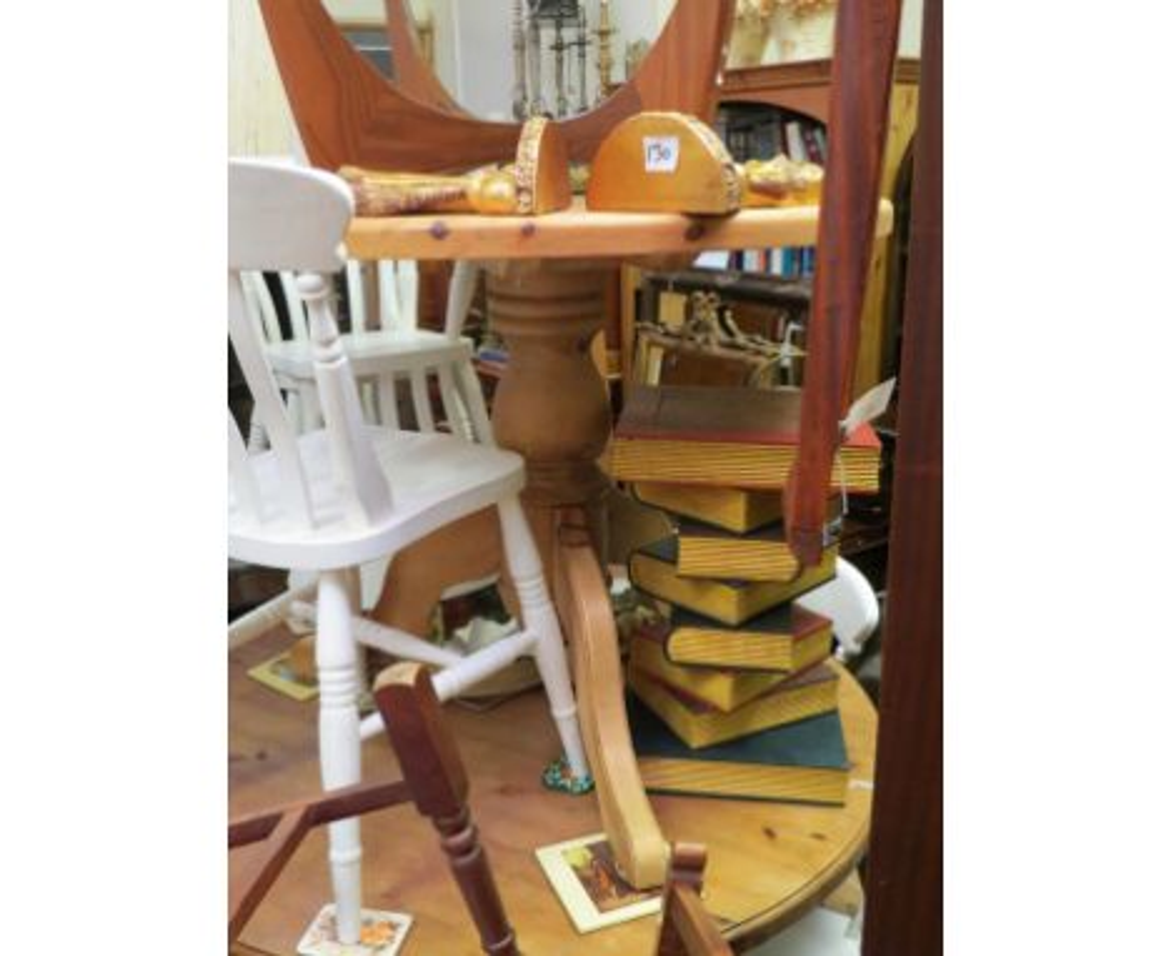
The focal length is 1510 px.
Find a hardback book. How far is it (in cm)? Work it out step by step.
Pixel: (726, 439)
Opposite edges: (616, 429), (879, 454)
Size in pixels = √((879 − 616)² + (454 − 429)²) = 264 px
Physical size ≈ 29.9 cm
Depth = focal length × physical size / size in pixels = 1510 × 29.9 / 264 = 171.0 cm
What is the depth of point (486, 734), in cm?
194.1
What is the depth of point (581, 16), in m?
1.80
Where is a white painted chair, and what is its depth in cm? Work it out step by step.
Pixel: (356, 491)
Opposite edges: (258, 161), (356, 934)
Size in pixels = √((356 − 258)² + (934 − 161)²) = 779 px
Physical size ≈ 81.9 cm
Depth = focal length × physical size / size in pixels = 1510 × 81.9 / 779 = 158.8 cm
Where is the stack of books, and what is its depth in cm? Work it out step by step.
Pixel: (731, 601)
Opposite edges: (711, 391), (751, 797)
Size in pixels = √((751 − 711)² + (797 − 391)²) = 408 px
Physical size ≈ 47.3 cm
Depth = focal length × physical size / size in pixels = 1510 × 47.3 / 408 = 175.1 cm
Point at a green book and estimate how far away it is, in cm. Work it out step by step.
Pixel: (746, 762)
Opposite edges: (636, 754), (849, 767)
Size in pixels = √((849 − 636)² + (767 − 754)²) = 213 px
Physical size ≈ 25.1 cm
Depth = focal length × physical size / size in pixels = 1510 × 25.1 / 213 = 177.9 cm
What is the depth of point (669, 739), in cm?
180.9
